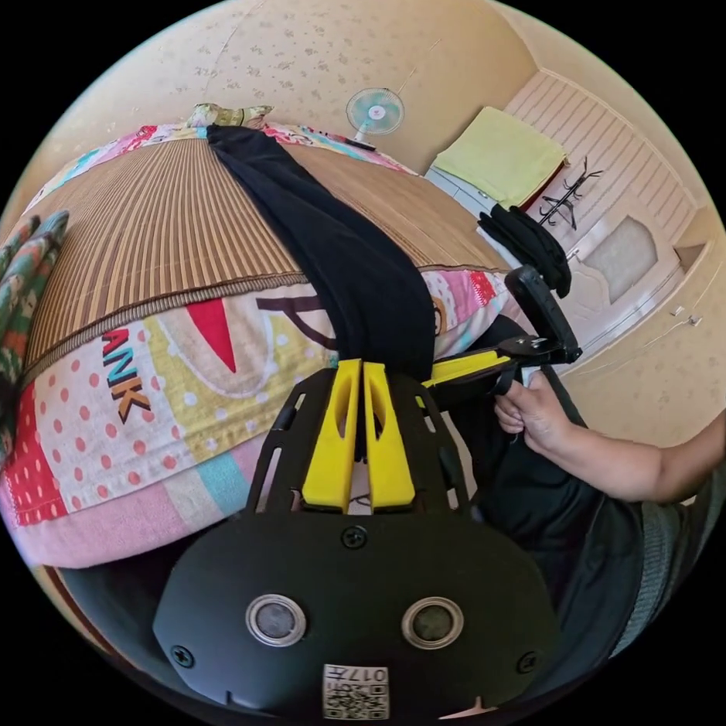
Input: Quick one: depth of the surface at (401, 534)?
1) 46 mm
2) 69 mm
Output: 1
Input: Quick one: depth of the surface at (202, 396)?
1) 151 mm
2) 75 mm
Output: 1
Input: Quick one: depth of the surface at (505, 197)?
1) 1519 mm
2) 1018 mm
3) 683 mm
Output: 1
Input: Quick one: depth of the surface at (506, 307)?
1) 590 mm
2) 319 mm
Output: 1
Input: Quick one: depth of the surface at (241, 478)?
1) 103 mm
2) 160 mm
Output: 2
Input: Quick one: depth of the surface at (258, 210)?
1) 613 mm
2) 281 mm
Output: 2
